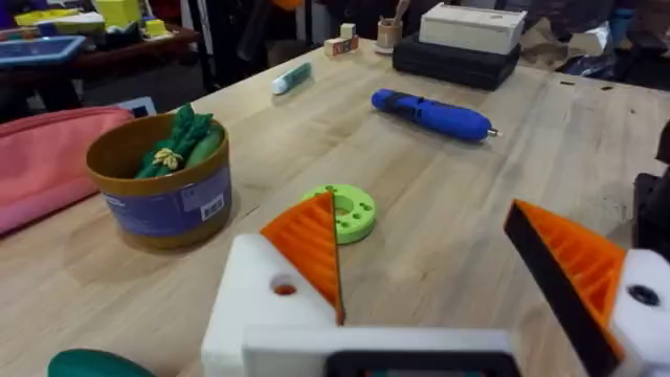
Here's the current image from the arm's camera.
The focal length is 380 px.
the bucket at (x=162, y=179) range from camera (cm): 34
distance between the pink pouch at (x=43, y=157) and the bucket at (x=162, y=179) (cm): 21
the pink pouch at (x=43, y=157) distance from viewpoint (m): 0.44
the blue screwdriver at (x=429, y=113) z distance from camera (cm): 60
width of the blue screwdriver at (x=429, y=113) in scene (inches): 2
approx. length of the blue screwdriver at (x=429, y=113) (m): 0.21
